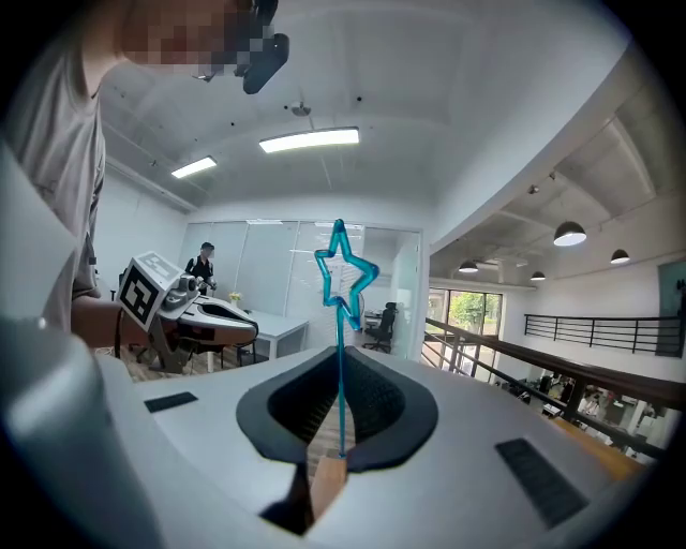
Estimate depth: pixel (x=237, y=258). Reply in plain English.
I'd estimate 2.51 metres.
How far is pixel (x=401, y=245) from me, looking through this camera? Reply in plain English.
Pixel (x=401, y=245) sits about 2.61 metres away.
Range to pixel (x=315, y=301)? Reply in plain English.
The camera is 2.25 metres from pixel (x=315, y=301).
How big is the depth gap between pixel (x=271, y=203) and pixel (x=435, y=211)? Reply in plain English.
Estimated 0.53 metres.
